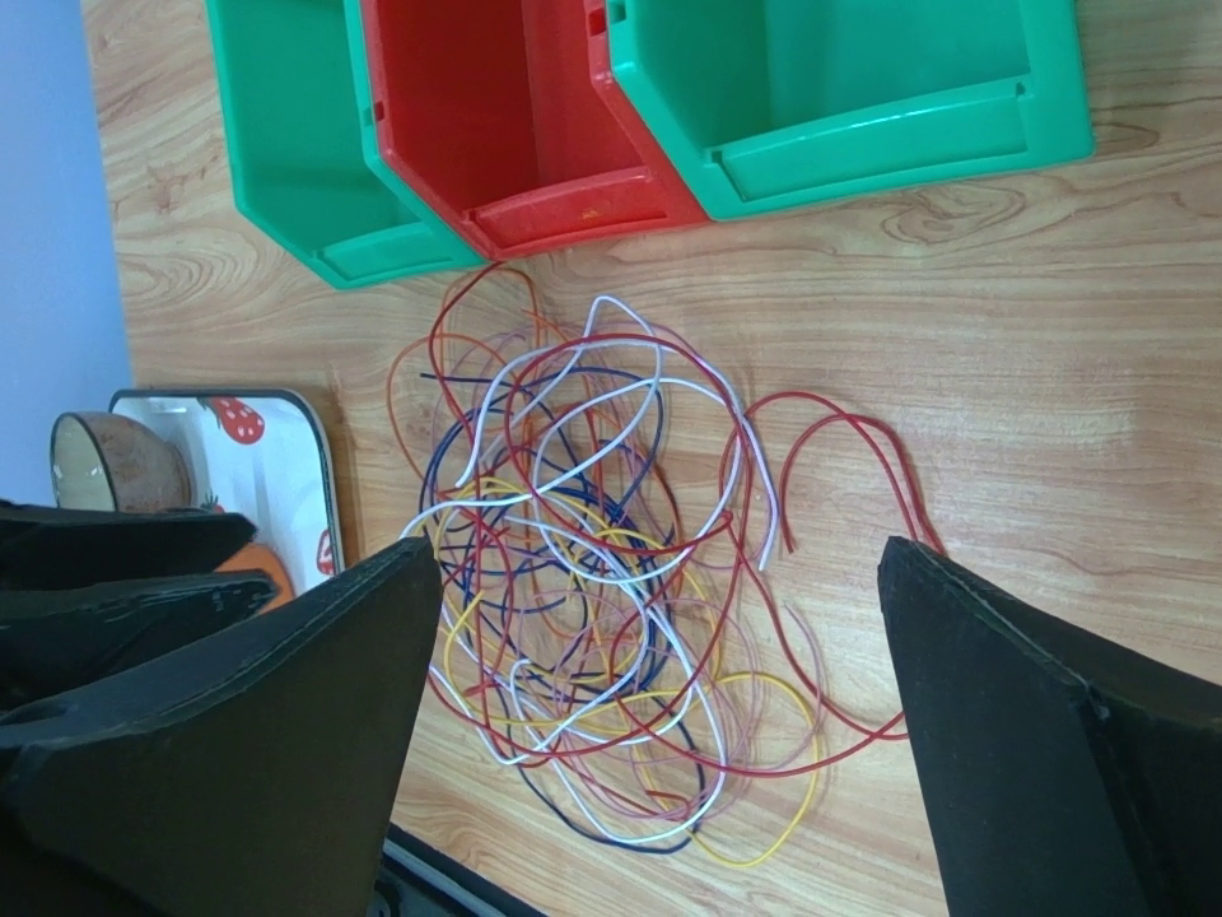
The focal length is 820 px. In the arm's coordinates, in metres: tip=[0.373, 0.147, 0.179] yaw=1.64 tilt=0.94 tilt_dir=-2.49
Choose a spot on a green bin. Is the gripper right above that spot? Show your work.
Green bin: at (928, 112)
Going straight down, the gripper lands at: (954, 449)
Gap right in the picture: about 0.006 m (measured in the arm's xy plane; from this camera angle, the point appears left of the landing spot)
Gap up in the picture: about 0.098 m
Picture right, in the arm's axes = (cos(yaw), sin(yaw)) = (cos(1.64), sin(1.64)) = (-0.069, 0.998)
Picture up, in the arm's axes = (-sin(yaw), cos(yaw)) = (-0.998, -0.069)
Move = gap right * picture right + gap up * picture up = 0.006 * (-0.069, 0.998) + 0.098 * (-0.998, -0.069) = (-0.098, -0.001) m
New position = tip + move = (0.373, 0.147) + (-0.098, -0.001) = (0.275, 0.146) m
Length of the move = sqrt((-0.098)^2 + (-0.001)^2) = 0.098 m
Lined up (within 0.02 m)? 0.098 >= 0.02, so no
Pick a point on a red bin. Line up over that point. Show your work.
Red bin: at (514, 138)
Going straight down, the gripper lands at: (954, 449)
Gap right in the picture: about -0.187 m
Gap up in the picture: about 0.125 m
Picture right, in the arm's axes = (cos(yaw), sin(yaw)) = (cos(1.64), sin(1.64)) = (-0.069, 0.998)
Picture up, in the arm's axes = (-sin(yaw), cos(yaw)) = (-0.998, -0.069)
Move = gap right * picture right + gap up * picture up = -0.187 * (-0.069, 0.998) + 0.125 * (-0.998, -0.069) = (-0.112, -0.195) m
New position = tip + move = (0.373, 0.147) + (-0.112, -0.195) = (0.261, -0.048) m
Length of the move = sqrt((-0.112)^2 + (-0.195)^2) = 0.225 m
Already lined up (within 0.02 m)? 0.225 >= 0.02, so no
